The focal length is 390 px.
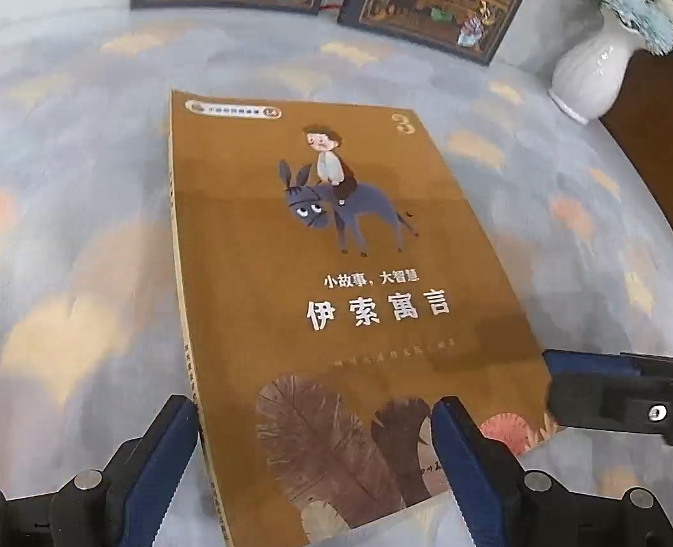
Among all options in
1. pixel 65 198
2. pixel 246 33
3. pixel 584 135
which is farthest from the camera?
pixel 584 135

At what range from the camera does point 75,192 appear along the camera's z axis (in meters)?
0.157

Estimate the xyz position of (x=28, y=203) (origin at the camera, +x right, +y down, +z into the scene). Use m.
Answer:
(-0.149, -0.037, 0.146)

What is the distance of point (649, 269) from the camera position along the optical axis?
0.940 ft

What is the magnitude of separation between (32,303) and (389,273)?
0.514ft

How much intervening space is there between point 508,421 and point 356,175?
0.145 meters

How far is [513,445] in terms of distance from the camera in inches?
5.83

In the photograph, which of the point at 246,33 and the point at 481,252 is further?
the point at 246,33

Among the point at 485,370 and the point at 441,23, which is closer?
the point at 485,370

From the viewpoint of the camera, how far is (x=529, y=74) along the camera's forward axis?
481mm

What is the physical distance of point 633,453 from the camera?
0.559 ft

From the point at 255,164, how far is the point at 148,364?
11.1 centimetres

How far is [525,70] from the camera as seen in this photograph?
48.6cm

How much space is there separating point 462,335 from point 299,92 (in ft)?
0.634

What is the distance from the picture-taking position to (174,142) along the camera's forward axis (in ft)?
0.595

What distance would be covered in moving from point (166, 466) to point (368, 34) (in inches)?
16.71

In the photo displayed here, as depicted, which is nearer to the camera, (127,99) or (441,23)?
(127,99)

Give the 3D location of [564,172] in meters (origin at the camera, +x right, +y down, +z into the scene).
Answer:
(0.213, -0.096, 0.312)

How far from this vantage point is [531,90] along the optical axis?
433 millimetres

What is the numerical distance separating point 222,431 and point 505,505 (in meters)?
0.090

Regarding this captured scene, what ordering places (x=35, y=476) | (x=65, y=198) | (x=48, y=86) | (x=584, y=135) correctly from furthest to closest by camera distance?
(x=584, y=135) → (x=48, y=86) → (x=65, y=198) → (x=35, y=476)

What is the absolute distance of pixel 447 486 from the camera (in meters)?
0.132

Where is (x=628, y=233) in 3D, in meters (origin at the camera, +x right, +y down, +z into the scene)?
(0.282, -0.043, 0.301)
